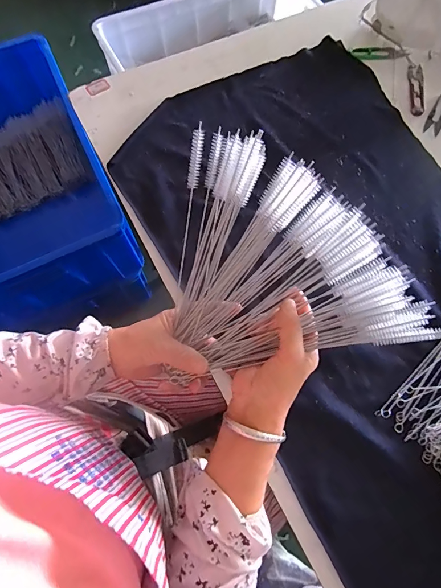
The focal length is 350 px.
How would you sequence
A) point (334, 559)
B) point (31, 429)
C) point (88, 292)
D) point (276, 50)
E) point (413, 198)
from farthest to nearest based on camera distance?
1. point (88, 292)
2. point (276, 50)
3. point (413, 198)
4. point (334, 559)
5. point (31, 429)

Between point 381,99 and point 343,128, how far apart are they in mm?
102

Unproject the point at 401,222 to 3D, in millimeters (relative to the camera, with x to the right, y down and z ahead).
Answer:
(272, -107, 510)

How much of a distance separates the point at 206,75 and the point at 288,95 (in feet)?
0.47

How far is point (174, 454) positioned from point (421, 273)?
413 millimetres

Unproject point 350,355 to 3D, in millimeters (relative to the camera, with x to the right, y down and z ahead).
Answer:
(169, 80, 449)

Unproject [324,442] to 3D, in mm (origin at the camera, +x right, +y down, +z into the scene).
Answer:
(127, 181, 426)

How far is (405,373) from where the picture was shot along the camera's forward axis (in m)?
0.45

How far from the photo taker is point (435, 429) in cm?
42.5

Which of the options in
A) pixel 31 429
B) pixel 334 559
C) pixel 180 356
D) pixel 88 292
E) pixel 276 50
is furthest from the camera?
pixel 88 292

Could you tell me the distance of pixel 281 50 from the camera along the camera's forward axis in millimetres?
594

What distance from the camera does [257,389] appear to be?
32.1 centimetres

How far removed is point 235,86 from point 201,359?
477 millimetres

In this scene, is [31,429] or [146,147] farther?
[146,147]

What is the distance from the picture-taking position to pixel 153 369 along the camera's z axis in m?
0.38

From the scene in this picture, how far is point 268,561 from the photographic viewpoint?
3.015ft

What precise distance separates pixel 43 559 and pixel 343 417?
0.34 meters

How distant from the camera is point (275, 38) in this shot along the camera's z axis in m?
0.59

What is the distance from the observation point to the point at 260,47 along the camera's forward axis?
58.8cm

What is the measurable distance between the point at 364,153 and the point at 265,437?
0.46m

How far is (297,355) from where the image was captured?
1.030 ft

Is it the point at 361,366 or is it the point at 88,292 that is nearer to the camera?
the point at 361,366

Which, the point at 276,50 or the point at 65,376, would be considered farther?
the point at 276,50
